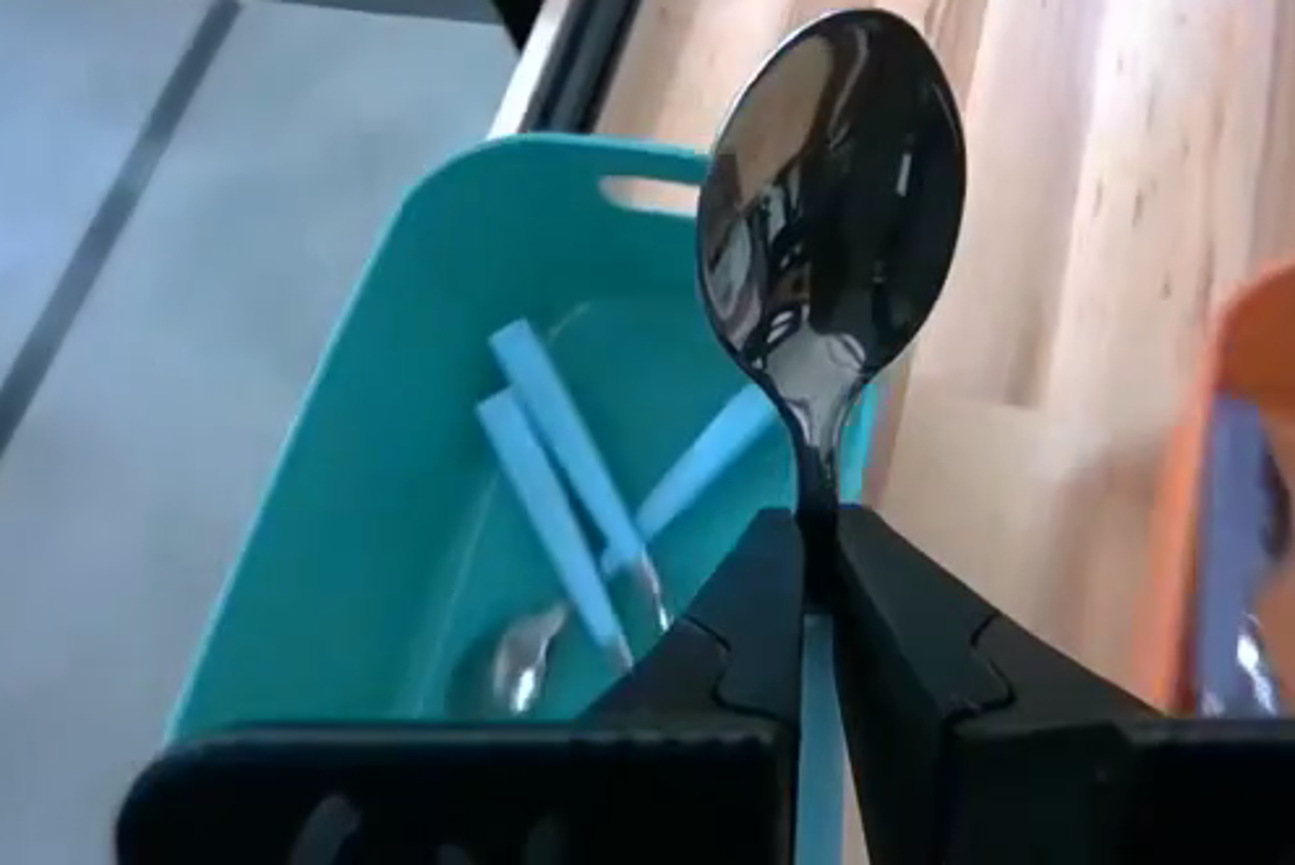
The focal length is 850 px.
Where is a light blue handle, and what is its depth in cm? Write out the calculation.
Pixel: (523, 461)
Edge pixels: (489, 398), (623, 649)
Apparent size = sqrt((623 - 489)^2 + (649 - 398)^2) = 285 px
True size: about 9.1 cm
Distance from the camera = focal length * true size / apparent size = 850 * 9.1 / 285 = 27.1 cm
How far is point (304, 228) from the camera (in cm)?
141.1
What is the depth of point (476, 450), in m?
0.28
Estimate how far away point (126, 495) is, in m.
1.30
